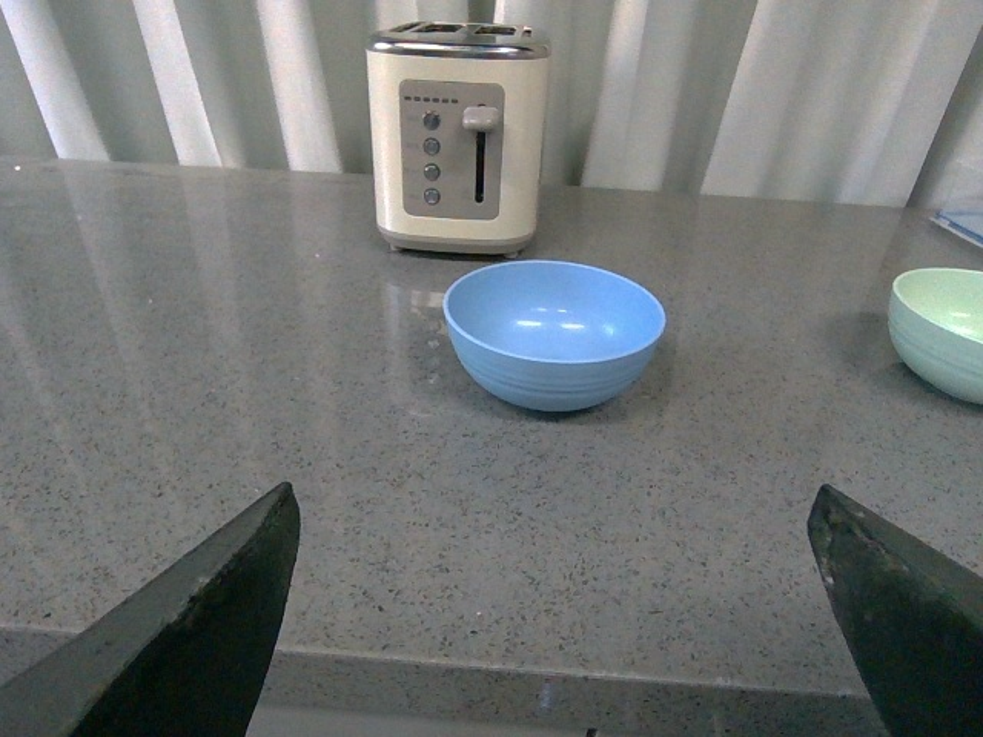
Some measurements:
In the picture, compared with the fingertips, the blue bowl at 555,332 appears higher.
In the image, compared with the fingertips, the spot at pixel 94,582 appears lower.
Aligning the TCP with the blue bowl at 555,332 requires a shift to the right.
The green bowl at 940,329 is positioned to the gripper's right.
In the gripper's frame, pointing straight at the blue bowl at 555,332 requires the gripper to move down.
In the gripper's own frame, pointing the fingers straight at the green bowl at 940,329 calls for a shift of 27 centimetres right and 9 centimetres down.
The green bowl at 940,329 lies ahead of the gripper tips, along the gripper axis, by 26 centimetres.
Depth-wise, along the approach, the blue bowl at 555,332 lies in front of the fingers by 32 centimetres.
